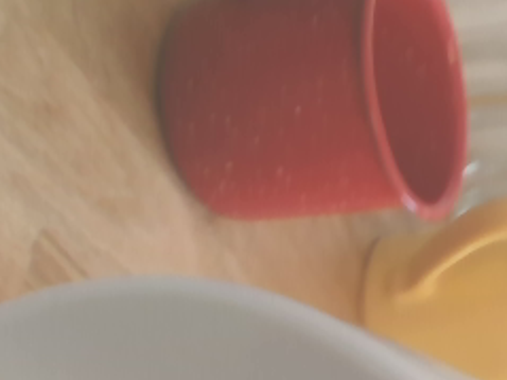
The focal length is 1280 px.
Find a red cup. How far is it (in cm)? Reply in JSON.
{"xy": [310, 92], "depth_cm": 37.7}
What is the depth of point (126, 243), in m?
0.396
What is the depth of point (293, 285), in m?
0.497
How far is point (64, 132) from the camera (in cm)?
37.2
